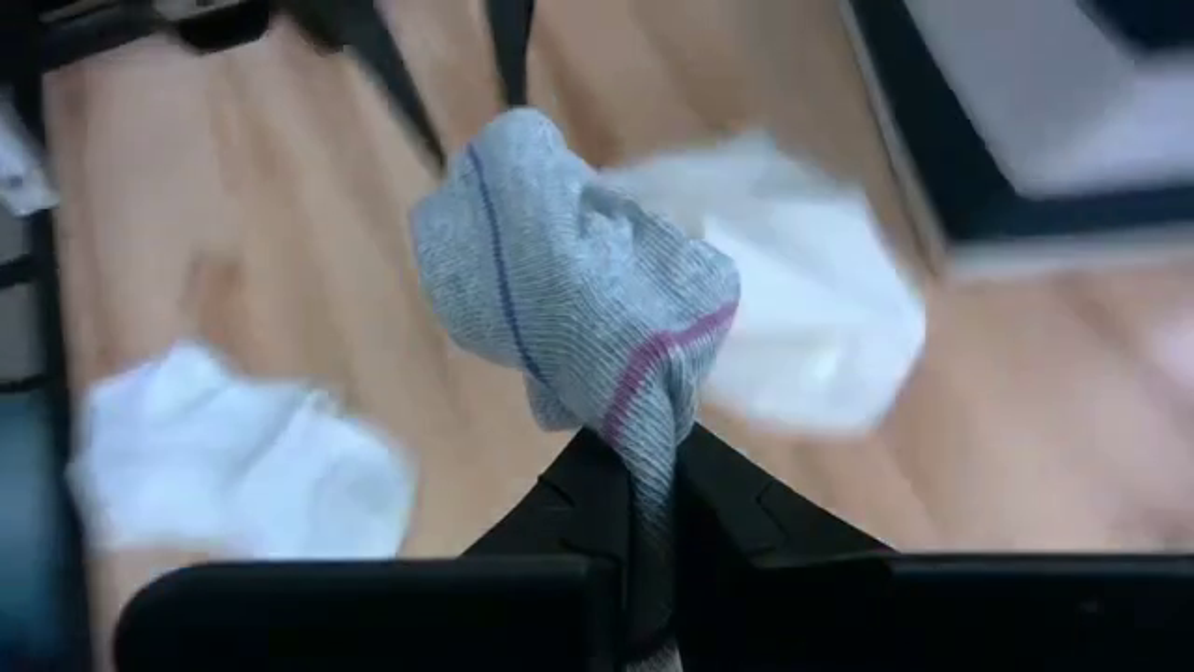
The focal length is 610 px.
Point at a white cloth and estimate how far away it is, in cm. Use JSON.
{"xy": [226, 465], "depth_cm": 26.9}
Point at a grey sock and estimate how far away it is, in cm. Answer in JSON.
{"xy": [579, 292], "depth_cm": 9.8}
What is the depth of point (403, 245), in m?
0.32
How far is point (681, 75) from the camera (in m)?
0.35
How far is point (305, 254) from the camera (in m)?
0.33
